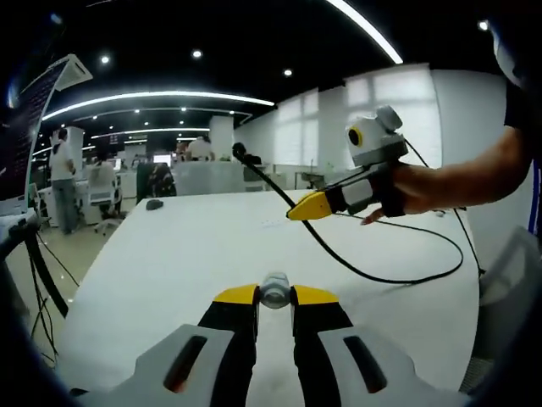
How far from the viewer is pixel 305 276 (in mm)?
291

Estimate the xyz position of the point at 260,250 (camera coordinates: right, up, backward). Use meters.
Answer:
(-0.030, -0.100, -0.388)

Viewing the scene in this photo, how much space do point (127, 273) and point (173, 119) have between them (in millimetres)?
6603

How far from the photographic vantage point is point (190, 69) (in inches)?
102.51

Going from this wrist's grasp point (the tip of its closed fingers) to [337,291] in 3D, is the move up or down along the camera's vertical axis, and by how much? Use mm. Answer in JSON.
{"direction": "down", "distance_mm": 78}

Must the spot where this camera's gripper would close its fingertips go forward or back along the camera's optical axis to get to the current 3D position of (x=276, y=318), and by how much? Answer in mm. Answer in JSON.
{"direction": "forward", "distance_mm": 80}

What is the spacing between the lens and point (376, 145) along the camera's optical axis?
0.177 metres

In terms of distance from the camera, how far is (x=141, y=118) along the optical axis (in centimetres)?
447.3

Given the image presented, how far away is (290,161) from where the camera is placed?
440.2 cm

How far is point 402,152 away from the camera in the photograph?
174 mm

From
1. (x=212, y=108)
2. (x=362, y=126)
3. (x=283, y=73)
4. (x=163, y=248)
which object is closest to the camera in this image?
(x=362, y=126)

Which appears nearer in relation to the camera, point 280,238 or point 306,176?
point 280,238

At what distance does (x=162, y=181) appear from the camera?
2.080 metres

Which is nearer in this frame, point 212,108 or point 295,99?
point 295,99

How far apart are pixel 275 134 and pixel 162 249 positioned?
502.3cm

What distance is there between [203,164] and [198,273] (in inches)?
37.49

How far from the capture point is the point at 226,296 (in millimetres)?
90

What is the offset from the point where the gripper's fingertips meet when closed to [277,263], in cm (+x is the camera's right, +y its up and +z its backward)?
(0.3, -5.4, -22.1)

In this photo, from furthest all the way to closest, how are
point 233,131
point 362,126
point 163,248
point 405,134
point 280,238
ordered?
point 233,131, point 405,134, point 280,238, point 163,248, point 362,126

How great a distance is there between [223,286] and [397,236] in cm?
51.5

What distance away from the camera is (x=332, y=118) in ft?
10.260

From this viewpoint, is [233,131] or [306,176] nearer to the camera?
[306,176]

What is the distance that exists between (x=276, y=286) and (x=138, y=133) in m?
7.015

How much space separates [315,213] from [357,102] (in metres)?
3.333

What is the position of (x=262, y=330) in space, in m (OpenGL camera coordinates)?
(-0.013, -0.148, -0.175)

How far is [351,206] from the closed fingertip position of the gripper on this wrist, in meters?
0.118

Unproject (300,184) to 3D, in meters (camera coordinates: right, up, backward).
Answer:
(0.546, 0.434, -3.708)
